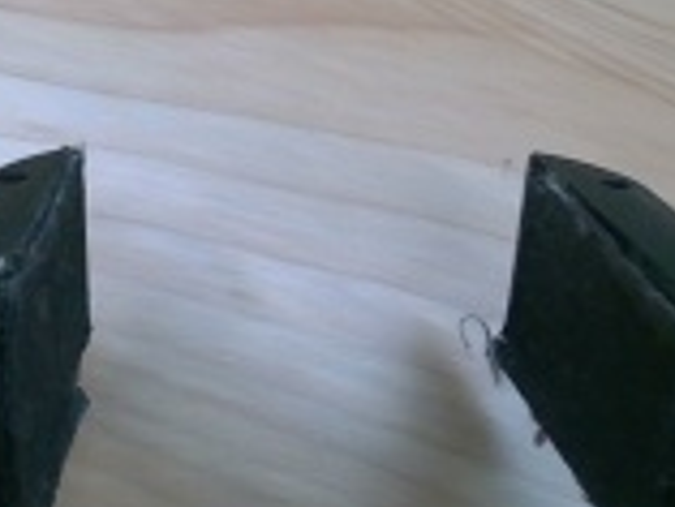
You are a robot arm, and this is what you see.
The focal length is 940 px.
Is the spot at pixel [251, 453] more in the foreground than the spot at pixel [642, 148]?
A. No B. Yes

B

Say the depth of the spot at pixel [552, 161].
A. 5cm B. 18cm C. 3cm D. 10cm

D

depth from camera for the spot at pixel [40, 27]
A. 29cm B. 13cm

B

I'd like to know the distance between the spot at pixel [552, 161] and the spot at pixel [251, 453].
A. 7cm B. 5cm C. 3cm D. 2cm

B

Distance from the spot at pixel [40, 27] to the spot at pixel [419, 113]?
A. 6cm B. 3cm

A

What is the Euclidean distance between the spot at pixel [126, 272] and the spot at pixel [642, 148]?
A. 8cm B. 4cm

A

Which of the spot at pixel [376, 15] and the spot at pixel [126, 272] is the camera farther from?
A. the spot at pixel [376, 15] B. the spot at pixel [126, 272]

A

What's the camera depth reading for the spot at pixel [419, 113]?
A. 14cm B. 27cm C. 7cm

A

